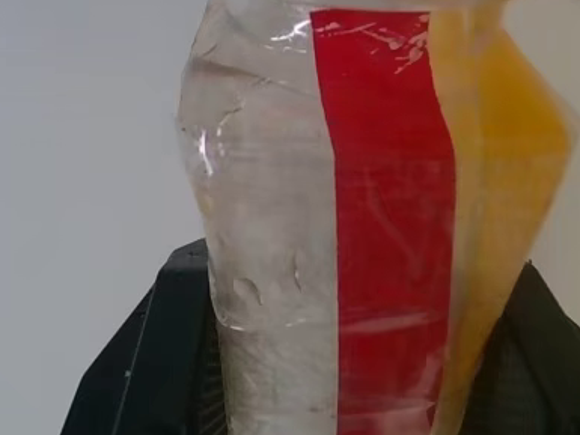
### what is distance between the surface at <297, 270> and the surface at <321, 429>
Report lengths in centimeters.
2.5 cm.

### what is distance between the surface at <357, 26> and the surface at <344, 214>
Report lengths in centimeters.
2.0 cm.

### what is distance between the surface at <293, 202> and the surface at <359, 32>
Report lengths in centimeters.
1.9 cm.

